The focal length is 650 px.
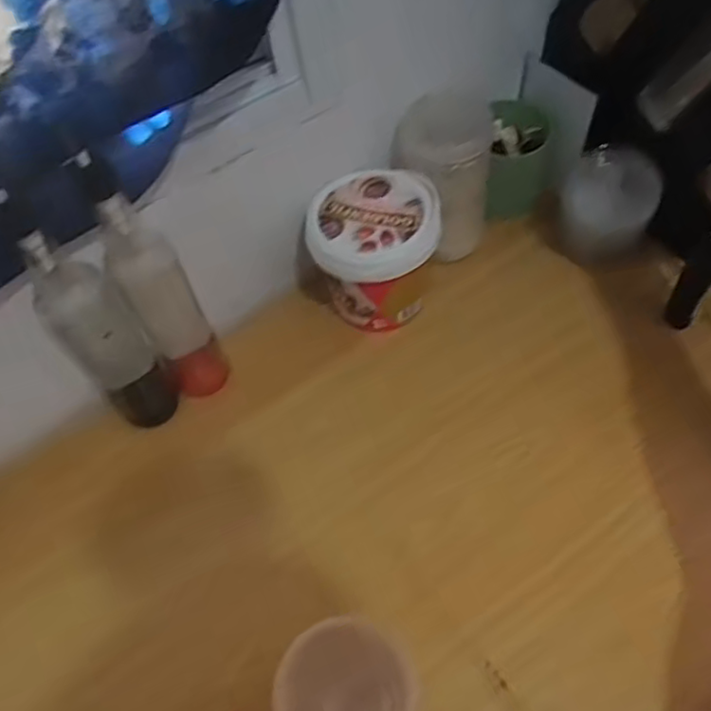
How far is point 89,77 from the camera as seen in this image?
0.464 m

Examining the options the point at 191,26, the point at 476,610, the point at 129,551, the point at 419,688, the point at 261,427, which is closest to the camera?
the point at 191,26

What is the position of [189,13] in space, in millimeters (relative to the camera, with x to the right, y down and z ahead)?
(-113, -231, 438)

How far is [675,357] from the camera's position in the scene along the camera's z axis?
2.119ft

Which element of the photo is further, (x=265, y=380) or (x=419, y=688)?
(x=265, y=380)

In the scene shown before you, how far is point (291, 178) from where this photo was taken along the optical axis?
2.410 ft

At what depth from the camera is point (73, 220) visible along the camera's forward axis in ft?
1.686

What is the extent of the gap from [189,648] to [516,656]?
296 mm

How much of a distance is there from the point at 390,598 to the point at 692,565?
0.262 meters

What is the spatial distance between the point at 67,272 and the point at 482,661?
0.457 meters

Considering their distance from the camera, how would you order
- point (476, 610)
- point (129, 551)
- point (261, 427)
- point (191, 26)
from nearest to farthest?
1. point (191, 26)
2. point (476, 610)
3. point (129, 551)
4. point (261, 427)

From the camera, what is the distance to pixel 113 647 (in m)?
0.583

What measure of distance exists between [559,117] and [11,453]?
0.659 m

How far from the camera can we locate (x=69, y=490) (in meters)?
0.619

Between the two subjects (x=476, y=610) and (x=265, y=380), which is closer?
(x=476, y=610)

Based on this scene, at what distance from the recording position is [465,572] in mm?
595

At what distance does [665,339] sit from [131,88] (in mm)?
548

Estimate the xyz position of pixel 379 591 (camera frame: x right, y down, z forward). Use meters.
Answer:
(0.022, 0.213, 0.586)

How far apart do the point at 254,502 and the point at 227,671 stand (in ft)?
0.519

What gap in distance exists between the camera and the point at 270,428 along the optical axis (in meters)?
0.707

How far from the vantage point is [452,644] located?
1.771 feet

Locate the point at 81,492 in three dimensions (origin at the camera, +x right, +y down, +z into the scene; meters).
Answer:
(-0.261, 0.130, 0.623)
